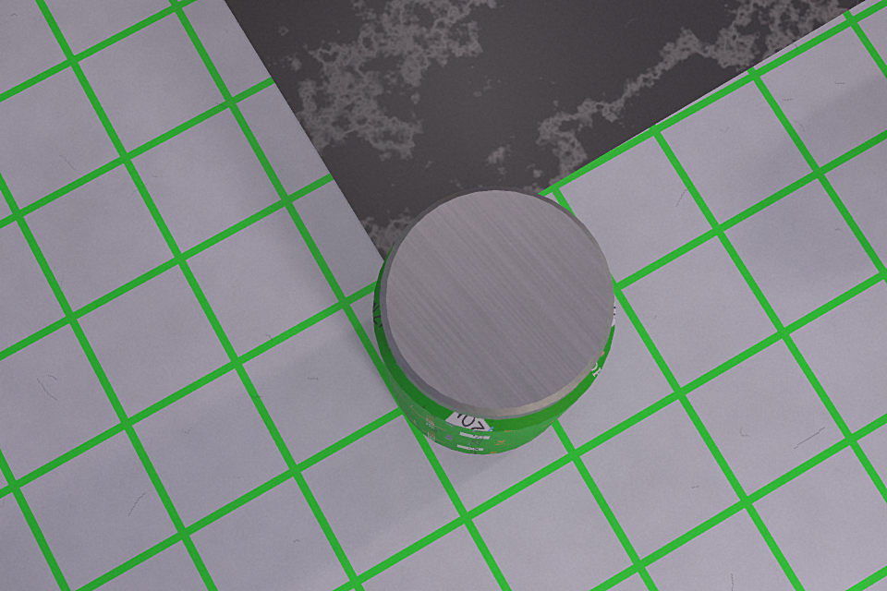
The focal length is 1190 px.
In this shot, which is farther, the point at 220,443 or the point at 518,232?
the point at 220,443

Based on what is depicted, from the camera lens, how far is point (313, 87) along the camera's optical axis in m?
0.510

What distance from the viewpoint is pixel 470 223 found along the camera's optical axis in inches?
14.02

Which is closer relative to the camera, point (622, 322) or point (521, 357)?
point (521, 357)

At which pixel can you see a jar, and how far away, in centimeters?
(492, 317), 35.1 centimeters

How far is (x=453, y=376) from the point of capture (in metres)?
0.347

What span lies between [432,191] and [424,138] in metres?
0.024

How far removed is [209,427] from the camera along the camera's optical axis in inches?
18.99

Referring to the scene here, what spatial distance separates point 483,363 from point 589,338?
3.2cm

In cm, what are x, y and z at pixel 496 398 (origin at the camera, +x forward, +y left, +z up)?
(34.6, -1.5, -3.0)

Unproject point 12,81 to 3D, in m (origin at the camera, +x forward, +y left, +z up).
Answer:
(0.511, 0.185, 0.092)

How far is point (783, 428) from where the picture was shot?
483mm

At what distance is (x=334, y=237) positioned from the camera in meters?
0.498

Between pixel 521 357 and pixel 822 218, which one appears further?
pixel 822 218

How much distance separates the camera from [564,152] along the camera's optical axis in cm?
50.5

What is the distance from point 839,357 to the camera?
19.24 inches

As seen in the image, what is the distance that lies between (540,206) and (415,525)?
0.172 metres

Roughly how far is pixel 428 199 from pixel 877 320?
19.3 centimetres
